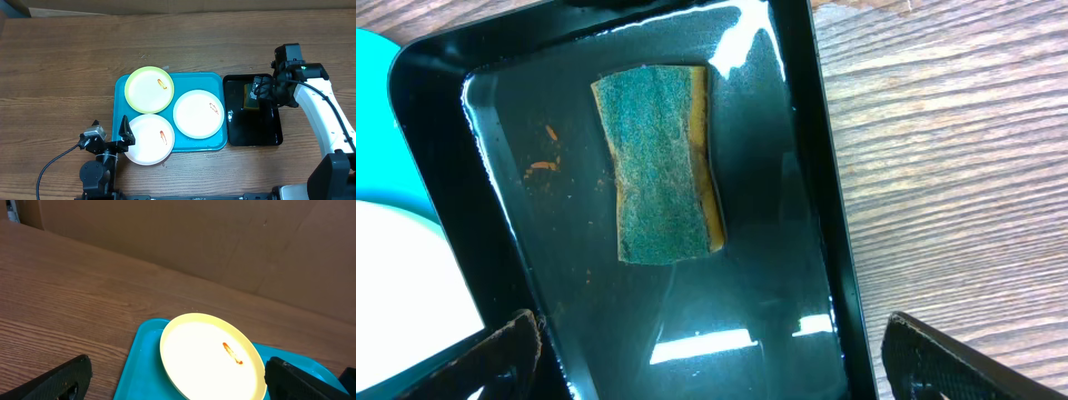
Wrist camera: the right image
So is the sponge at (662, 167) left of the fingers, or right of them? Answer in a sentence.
To reach the sponge at (662, 167), the hand has to go left.
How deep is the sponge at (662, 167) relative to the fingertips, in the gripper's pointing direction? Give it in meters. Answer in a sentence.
The sponge at (662, 167) lies ahead of the gripper tips, along the gripper axis, by 0.091 meters.
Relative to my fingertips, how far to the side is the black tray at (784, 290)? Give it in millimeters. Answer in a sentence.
For the fingers to line up with the black tray at (784, 290), the hand should shift 44 millimeters to the right.
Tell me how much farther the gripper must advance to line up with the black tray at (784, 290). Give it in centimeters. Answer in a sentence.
To be level with the black tray at (784, 290), the gripper must still advance 9.8 centimeters.
